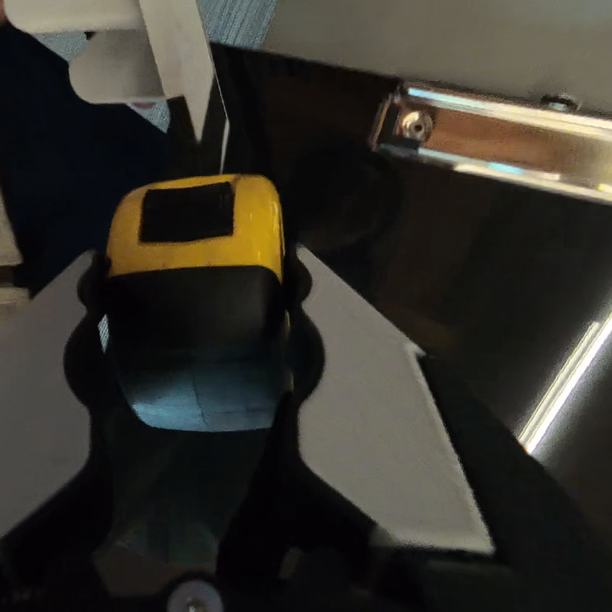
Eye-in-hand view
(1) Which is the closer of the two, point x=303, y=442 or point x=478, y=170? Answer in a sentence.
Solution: Point x=303, y=442 is nearer the lens.
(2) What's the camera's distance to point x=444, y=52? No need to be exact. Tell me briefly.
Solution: About 0.21 m from the camera.
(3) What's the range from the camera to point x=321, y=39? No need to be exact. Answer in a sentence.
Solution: Point x=321, y=39 sits about 0.21 m away.
